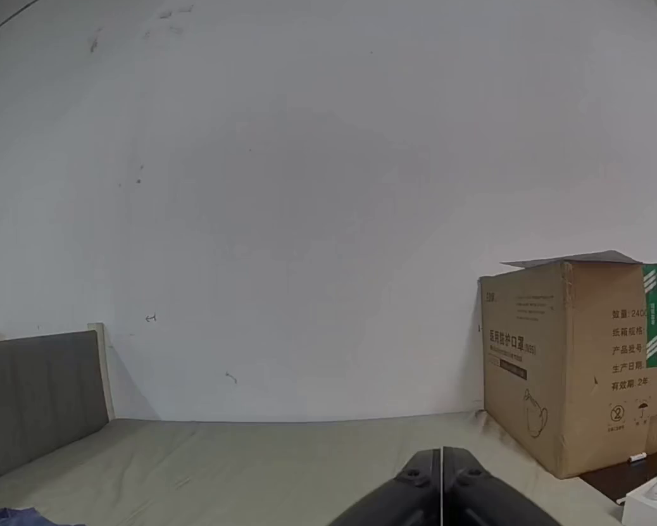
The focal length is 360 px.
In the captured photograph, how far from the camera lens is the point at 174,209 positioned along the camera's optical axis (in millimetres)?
1361

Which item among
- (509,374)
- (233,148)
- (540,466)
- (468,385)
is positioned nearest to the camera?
(540,466)

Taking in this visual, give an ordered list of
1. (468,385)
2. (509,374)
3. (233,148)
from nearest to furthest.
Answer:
1. (509,374)
2. (468,385)
3. (233,148)

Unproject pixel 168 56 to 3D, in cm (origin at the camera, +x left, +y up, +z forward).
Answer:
(82.0, 96.1, 147.3)

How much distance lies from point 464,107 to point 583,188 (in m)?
0.603

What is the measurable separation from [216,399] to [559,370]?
1.145 metres

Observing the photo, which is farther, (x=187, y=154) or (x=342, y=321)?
(x=187, y=154)

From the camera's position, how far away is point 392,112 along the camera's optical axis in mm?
1317

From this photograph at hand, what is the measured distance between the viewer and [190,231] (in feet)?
4.403

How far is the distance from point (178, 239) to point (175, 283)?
164 mm

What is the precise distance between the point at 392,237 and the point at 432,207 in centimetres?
18.4

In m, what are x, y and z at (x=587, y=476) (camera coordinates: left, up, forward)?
(-0.531, -0.465, 0.531)

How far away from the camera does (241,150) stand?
1359mm

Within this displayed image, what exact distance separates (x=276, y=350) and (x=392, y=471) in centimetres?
63.1

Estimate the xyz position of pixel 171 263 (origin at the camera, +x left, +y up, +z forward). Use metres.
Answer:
(0.609, 0.012, 1.337)

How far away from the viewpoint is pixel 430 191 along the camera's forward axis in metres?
1.265

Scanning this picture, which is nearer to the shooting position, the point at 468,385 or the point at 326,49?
the point at 468,385

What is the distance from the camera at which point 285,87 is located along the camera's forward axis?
4.514 ft

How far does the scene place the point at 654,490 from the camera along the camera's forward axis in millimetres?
319

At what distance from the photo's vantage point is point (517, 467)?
0.656m

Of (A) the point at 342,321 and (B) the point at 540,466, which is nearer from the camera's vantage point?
(B) the point at 540,466

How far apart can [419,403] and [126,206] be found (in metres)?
1.402

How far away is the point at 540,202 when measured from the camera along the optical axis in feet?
3.995
